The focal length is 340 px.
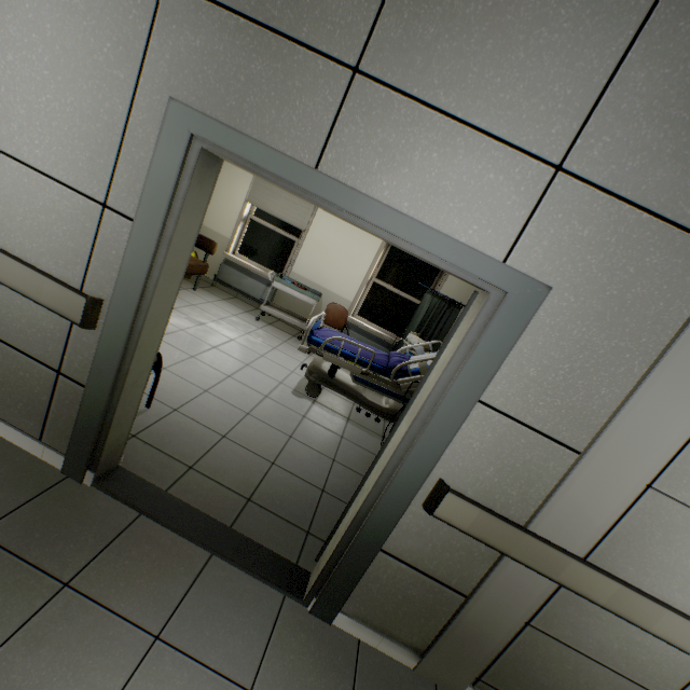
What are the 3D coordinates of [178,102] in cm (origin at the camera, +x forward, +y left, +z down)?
(154, 74, -108)

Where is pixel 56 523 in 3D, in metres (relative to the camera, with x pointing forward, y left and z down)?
(1.85, 1.55, 0.96)

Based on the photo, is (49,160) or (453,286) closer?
(49,160)

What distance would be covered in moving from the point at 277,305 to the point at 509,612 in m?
5.75

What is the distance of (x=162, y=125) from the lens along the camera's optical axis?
1.57 m

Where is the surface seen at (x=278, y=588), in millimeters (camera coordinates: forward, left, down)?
(2061, 396, 1452)

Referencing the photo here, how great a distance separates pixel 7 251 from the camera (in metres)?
1.83

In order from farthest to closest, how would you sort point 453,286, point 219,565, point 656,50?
point 453,286, point 219,565, point 656,50

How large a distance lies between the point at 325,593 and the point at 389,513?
67 cm

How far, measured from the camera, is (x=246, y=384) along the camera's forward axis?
4082 millimetres

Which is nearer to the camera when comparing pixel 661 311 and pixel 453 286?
pixel 661 311

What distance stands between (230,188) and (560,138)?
21.0ft

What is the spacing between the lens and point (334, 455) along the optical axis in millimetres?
3598

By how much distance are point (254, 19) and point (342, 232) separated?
16.5 ft

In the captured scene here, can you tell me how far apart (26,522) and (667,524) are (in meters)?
3.17

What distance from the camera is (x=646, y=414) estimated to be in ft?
4.93

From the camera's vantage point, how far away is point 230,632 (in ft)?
5.79

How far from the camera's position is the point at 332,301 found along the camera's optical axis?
22.1 feet

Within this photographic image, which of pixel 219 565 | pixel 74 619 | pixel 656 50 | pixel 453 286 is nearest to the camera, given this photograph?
pixel 656 50

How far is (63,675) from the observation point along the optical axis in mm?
1375

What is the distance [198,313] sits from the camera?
17.6 ft

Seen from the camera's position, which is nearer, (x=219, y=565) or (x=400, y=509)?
(x=400, y=509)

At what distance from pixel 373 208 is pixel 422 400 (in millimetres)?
934
